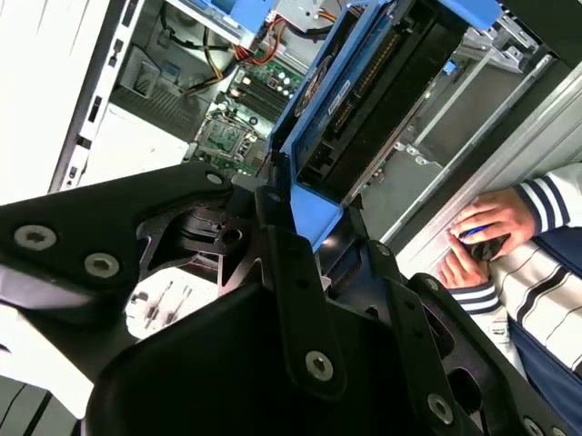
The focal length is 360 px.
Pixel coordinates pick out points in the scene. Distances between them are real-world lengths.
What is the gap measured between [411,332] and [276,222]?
4.5cm

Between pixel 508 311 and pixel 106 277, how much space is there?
26.30 inches

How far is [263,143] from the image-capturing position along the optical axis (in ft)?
1.65

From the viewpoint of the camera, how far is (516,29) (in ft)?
0.99

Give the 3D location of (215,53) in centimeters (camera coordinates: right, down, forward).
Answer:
(-9.2, -20.5, 45.0)

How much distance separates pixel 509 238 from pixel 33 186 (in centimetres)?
64.8

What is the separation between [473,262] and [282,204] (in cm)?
57.3

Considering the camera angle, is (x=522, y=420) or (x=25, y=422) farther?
(x=25, y=422)

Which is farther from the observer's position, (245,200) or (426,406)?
(245,200)

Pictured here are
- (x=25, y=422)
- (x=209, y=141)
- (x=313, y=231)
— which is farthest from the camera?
(x=25, y=422)

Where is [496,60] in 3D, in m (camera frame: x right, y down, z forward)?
(0.207, -0.156, 0.355)

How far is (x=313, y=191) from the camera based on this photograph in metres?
0.14

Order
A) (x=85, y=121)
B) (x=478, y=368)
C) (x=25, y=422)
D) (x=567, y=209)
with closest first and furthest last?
(x=478, y=368) < (x=85, y=121) < (x=567, y=209) < (x=25, y=422)

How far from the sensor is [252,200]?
4.55 inches

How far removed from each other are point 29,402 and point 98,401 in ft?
4.71

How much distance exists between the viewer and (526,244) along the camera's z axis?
59.1cm

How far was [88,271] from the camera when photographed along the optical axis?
6.4 centimetres

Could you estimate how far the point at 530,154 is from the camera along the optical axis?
552 mm

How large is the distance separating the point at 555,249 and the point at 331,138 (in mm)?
584

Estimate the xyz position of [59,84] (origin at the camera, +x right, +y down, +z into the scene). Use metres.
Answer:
(-0.198, -0.113, 0.306)

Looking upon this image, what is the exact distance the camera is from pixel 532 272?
0.57m

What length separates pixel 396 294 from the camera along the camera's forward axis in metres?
0.10

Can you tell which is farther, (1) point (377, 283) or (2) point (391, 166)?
(2) point (391, 166)
